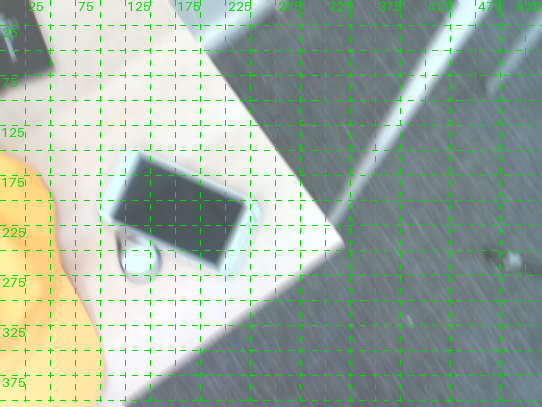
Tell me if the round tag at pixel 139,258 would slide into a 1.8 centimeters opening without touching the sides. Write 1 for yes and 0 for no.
0
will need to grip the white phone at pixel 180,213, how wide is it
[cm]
6.7
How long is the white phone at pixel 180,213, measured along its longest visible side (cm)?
12.9
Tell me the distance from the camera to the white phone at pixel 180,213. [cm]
43.2
